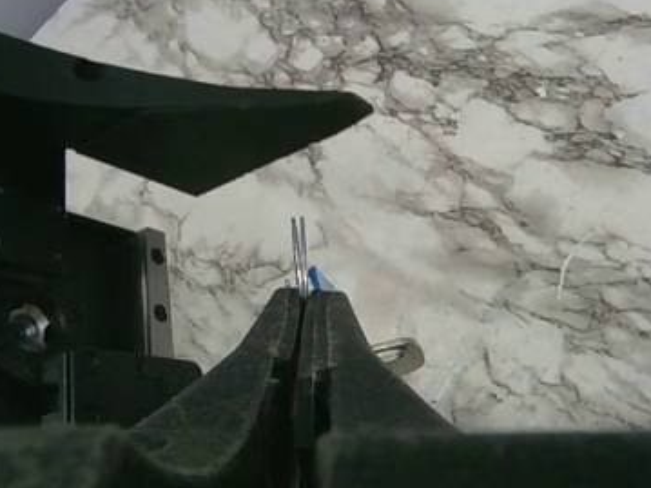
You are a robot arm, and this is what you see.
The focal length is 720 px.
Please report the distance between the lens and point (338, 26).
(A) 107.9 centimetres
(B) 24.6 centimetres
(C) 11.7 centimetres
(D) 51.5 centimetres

D

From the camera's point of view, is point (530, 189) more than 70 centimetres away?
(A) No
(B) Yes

A

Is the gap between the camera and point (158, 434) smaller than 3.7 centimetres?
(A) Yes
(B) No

B

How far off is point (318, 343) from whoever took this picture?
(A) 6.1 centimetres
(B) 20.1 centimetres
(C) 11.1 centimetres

C

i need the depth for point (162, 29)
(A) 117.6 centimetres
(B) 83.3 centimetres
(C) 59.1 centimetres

C

